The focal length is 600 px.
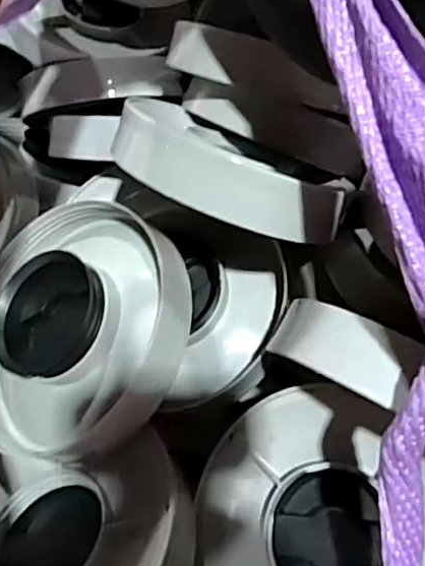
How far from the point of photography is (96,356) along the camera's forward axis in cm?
37.0

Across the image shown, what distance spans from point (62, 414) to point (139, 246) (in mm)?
109

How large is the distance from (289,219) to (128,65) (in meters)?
0.227

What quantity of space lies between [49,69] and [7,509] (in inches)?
12.17

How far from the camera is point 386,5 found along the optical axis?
0.708 ft

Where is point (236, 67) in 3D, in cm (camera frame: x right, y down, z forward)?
(1.5, -14.0, 36.7)

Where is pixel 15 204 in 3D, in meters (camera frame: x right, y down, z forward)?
(-0.142, -0.060, 0.430)

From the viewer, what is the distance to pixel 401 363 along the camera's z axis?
28.4 cm

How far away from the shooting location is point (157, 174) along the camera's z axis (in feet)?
1.061

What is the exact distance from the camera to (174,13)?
50.9cm

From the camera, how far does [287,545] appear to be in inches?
14.11

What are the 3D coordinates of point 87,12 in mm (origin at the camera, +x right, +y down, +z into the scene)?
(-111, -241, 499)

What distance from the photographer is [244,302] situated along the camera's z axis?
409 millimetres

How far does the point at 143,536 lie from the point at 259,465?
7.6cm

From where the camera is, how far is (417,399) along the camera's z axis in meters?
0.258

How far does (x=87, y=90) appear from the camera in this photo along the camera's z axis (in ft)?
1.477
